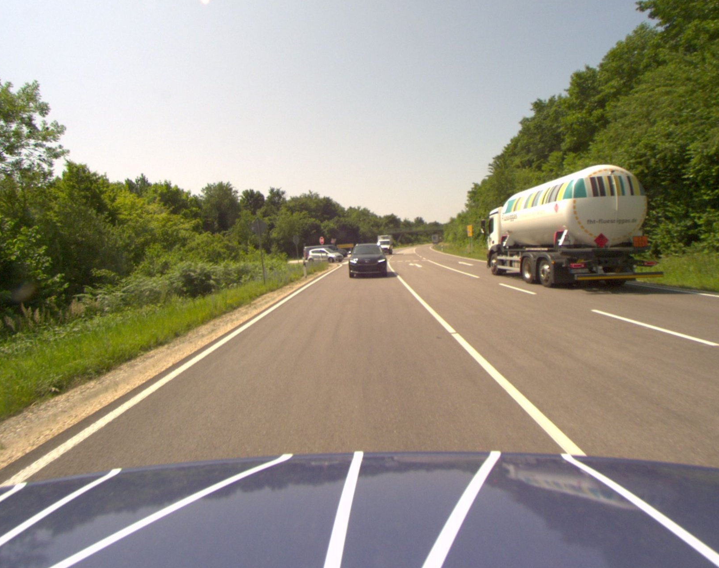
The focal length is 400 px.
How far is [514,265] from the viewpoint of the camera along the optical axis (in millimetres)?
15713

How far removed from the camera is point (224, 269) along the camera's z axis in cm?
1807

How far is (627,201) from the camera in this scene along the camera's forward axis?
31.1 feet

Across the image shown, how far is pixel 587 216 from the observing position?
10.3 metres

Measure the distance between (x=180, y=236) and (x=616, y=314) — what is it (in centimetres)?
2114

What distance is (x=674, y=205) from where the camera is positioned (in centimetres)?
943

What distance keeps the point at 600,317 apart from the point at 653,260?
9.19 ft

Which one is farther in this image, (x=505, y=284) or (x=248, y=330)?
(x=505, y=284)

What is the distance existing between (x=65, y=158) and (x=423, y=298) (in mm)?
17937

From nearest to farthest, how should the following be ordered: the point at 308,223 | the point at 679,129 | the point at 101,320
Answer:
the point at 101,320 < the point at 679,129 < the point at 308,223

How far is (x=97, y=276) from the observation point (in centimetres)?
1373

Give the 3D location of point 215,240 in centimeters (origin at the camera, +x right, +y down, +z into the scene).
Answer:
(-850, -260, 2370)

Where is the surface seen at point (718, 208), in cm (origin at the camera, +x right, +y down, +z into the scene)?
(1458, -308, 1621)

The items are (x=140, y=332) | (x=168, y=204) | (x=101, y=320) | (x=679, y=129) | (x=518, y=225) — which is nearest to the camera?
(x=140, y=332)

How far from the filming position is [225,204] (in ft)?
235

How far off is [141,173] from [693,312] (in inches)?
2825

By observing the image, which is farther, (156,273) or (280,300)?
(156,273)

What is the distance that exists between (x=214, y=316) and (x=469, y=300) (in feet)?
22.9

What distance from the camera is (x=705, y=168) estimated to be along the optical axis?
15.2 metres

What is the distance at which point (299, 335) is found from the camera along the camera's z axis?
792cm

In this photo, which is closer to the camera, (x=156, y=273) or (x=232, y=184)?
(x=156, y=273)

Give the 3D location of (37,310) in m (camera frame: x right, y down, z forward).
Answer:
(-8.01, 0.63, 10.14)

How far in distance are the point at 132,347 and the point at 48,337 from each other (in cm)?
371
